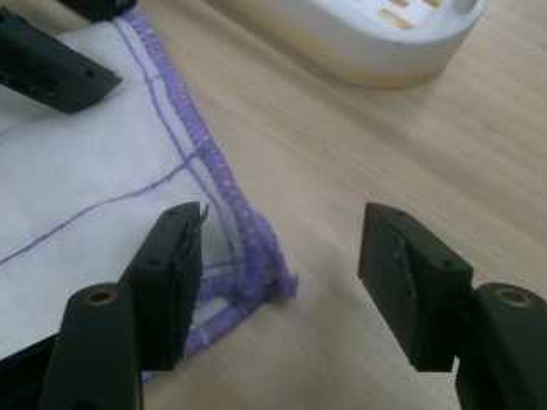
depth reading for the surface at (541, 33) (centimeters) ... 16.5
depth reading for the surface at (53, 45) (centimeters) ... 11.3
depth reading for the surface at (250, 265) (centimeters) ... 11.6
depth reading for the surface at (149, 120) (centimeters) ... 13.4
